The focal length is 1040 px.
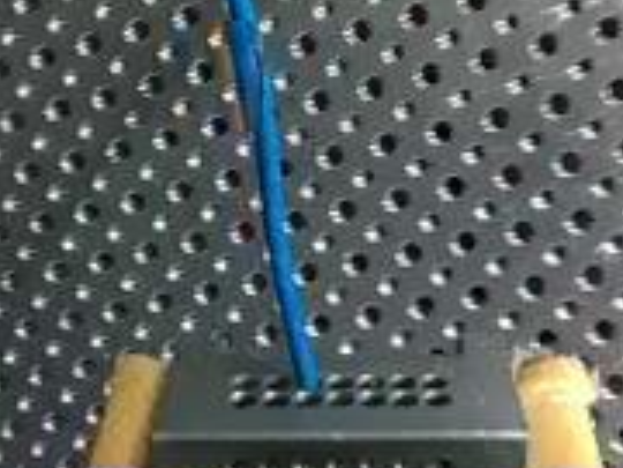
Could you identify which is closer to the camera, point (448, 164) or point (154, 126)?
point (448, 164)

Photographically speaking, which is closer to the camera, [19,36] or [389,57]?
[389,57]

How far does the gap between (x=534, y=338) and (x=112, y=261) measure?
16.4cm

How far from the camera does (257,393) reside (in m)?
0.117

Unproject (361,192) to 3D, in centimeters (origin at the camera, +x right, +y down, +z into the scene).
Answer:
(1.8, -1.5, 37.0)

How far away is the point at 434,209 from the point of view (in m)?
0.364

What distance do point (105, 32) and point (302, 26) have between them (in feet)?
0.246

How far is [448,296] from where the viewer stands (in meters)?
0.369

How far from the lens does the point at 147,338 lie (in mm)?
407

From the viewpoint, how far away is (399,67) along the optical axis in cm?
35.7

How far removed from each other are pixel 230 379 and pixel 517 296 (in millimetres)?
256

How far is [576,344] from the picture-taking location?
361mm

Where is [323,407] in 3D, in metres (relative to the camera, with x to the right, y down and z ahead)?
(0.001, 0.019, 0.113)

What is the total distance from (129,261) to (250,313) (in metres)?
0.051

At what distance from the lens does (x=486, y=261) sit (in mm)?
363

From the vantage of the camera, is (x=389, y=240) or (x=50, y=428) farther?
(x=50, y=428)

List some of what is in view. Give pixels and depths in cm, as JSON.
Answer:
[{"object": "black perforated block", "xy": [333, 431], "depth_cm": 10.9}]

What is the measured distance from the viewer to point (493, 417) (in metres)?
0.109
